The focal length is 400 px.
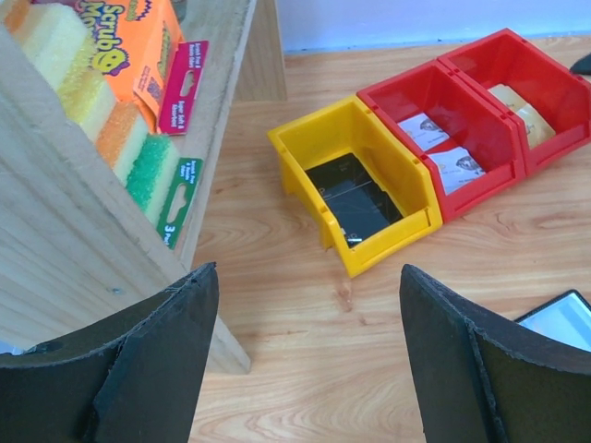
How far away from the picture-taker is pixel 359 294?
41.9cm

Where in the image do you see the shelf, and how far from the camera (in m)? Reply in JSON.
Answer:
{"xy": [24, 185], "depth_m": 0.137}

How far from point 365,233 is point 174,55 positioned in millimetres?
265

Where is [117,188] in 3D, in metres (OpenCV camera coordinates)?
(-0.067, -0.012, 0.152)

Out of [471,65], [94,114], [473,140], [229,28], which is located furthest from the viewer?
[471,65]

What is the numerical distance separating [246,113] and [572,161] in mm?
438

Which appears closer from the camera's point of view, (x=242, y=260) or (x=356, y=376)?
(x=356, y=376)

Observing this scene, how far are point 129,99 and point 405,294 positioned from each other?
0.623 feet

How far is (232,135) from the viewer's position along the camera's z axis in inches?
22.00

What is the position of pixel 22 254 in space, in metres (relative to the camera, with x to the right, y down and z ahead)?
(-0.125, 0.015, 0.186)

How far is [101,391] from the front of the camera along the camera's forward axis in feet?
0.218

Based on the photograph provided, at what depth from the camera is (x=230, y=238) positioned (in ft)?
1.546

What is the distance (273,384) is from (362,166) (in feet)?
0.910

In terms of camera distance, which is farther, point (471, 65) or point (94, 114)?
point (471, 65)

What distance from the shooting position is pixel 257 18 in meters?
0.485

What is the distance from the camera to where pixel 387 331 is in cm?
39.7

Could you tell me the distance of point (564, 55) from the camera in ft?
1.955

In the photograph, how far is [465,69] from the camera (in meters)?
0.517
